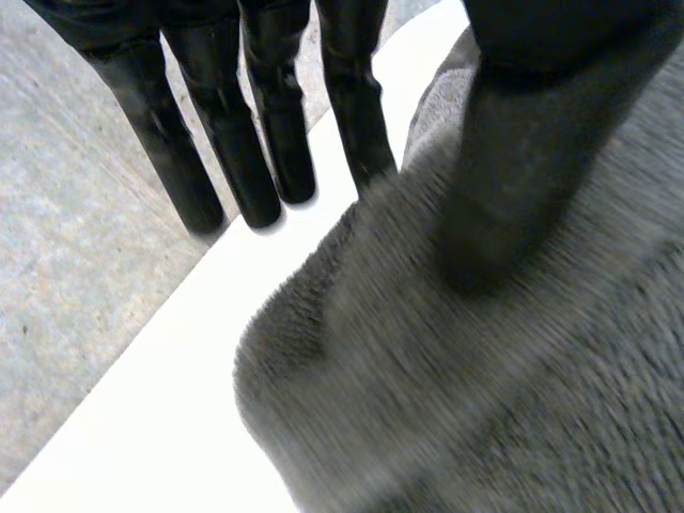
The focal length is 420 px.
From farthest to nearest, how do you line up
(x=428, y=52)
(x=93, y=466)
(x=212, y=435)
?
1. (x=428, y=52)
2. (x=93, y=466)
3. (x=212, y=435)

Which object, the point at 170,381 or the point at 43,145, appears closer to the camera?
the point at 170,381

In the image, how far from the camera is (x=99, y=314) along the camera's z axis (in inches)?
19.80

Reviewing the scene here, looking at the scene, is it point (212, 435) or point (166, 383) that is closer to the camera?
point (212, 435)

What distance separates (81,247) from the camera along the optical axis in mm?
493

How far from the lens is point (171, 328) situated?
0.48 metres

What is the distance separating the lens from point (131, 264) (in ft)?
1.74

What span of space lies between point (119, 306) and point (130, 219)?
0.11 meters

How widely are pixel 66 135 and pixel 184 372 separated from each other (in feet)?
1.05

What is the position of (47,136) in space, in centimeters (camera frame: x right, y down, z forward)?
(-33.8, -14.2, 47.5)

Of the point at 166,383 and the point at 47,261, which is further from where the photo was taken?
the point at 47,261

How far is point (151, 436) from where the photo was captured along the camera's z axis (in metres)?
0.35

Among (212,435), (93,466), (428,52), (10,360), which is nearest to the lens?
(212,435)

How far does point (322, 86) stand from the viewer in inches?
29.25

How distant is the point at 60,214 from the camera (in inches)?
18.94

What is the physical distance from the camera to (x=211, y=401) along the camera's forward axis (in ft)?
1.11

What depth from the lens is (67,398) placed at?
47.8 cm

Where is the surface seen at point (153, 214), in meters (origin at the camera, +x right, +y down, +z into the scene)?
(-0.249, -0.060, 0.548)

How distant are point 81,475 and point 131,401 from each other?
71mm

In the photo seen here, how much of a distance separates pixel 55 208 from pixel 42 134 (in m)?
0.09

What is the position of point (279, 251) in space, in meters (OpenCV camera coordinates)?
(-0.070, -0.009, 0.466)

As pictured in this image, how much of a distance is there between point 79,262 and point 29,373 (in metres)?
0.13

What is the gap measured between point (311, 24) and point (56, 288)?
586 mm
